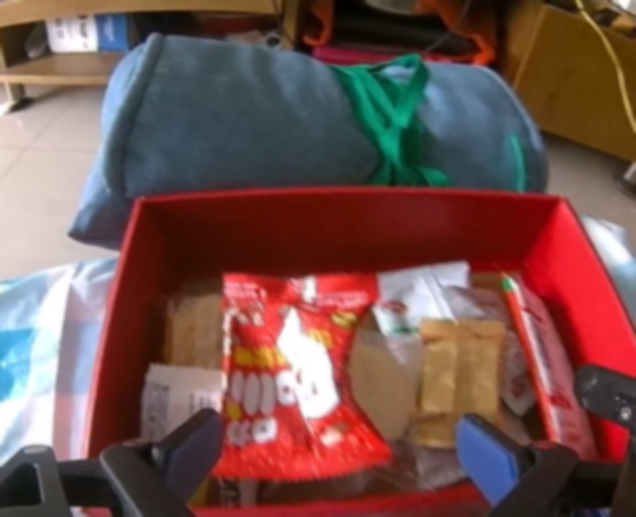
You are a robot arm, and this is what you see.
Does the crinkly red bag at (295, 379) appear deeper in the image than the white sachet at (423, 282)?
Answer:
no
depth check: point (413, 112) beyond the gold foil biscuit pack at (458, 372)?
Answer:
yes
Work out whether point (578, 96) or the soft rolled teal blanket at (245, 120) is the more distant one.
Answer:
point (578, 96)
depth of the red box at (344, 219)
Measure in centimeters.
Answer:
28.3cm
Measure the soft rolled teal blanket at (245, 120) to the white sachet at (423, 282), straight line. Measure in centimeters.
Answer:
15.8cm
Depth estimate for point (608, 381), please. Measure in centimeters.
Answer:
13.8cm
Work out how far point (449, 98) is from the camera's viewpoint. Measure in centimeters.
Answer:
37.5cm
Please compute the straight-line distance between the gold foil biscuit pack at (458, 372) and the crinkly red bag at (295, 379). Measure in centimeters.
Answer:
9.5cm
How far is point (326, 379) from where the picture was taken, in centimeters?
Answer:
18.3cm
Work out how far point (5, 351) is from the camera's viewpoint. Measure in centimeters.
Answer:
26.0cm
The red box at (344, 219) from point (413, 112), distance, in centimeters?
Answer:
13.2cm
